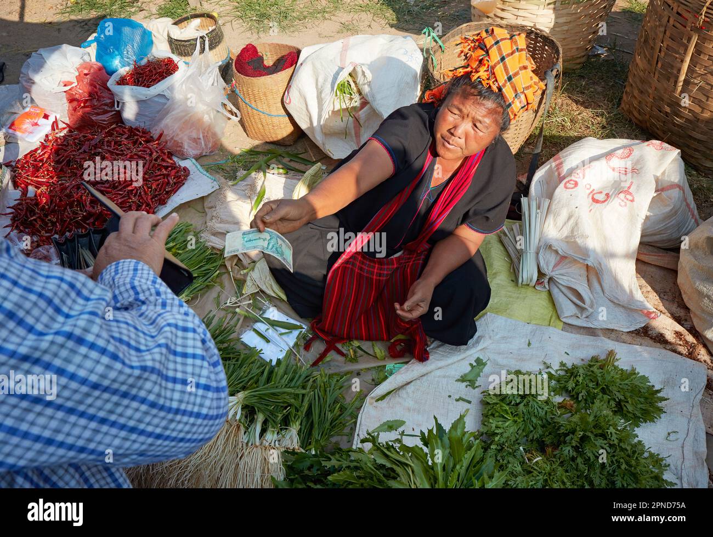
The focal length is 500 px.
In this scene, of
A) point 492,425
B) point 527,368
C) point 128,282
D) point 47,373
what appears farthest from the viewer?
point 527,368

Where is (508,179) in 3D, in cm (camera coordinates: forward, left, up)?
(255, -78, 45)

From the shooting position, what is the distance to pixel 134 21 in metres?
3.90

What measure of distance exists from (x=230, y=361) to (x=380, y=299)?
0.81 metres

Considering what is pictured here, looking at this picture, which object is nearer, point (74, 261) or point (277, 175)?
point (74, 261)

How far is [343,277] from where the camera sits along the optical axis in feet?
8.15

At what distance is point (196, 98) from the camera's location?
11.6 feet

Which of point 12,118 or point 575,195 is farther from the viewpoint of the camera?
point 12,118

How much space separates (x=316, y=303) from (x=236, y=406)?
0.76m

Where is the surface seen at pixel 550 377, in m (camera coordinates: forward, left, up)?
(2.42, -0.94, -0.53)

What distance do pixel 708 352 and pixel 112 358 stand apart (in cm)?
287

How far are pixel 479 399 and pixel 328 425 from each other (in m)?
0.75

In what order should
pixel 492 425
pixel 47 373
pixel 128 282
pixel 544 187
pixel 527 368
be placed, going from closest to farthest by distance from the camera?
pixel 47 373 → pixel 128 282 → pixel 492 425 → pixel 527 368 → pixel 544 187

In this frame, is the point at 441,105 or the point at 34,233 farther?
the point at 34,233

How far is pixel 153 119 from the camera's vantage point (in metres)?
3.59

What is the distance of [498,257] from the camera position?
3.02 m

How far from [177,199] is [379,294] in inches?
60.4

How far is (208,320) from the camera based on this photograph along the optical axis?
8.14ft

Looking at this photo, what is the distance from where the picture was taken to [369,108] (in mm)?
3428

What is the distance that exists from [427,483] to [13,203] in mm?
3054

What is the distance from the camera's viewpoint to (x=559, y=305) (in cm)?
278

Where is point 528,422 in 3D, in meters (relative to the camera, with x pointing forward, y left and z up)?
(2.15, -0.74, -0.66)

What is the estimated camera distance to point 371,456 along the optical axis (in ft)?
5.41
